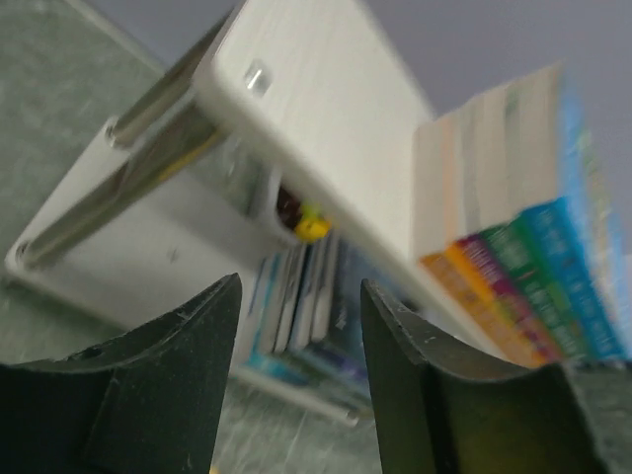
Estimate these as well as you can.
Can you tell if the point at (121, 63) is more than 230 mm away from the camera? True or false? True
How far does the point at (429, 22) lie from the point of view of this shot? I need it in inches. 19.1 in
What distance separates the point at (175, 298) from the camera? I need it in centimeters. 41.8 cm
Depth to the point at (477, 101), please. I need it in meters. 0.284 m
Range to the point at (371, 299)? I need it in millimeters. 120 mm
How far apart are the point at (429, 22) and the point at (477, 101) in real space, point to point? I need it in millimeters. 266 mm
